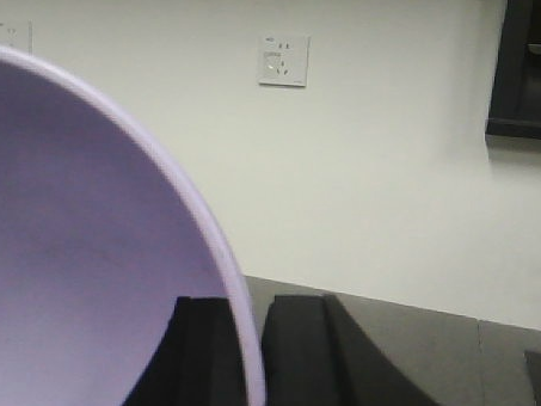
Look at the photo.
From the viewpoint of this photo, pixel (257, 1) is 40.5 in away.
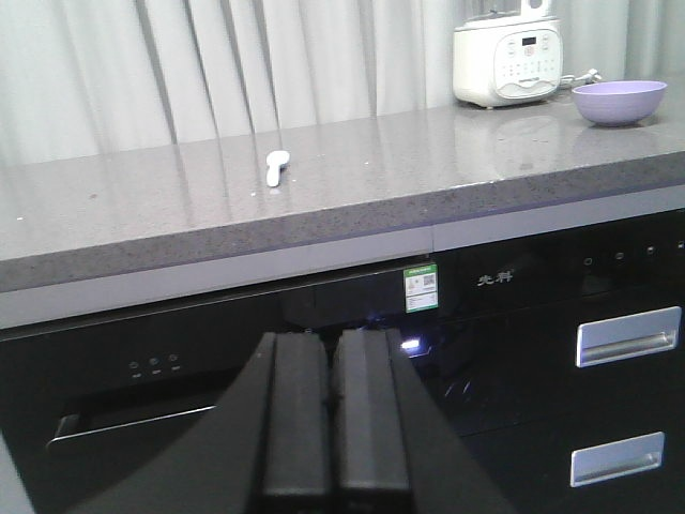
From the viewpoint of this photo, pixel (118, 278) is 25.8 in away.
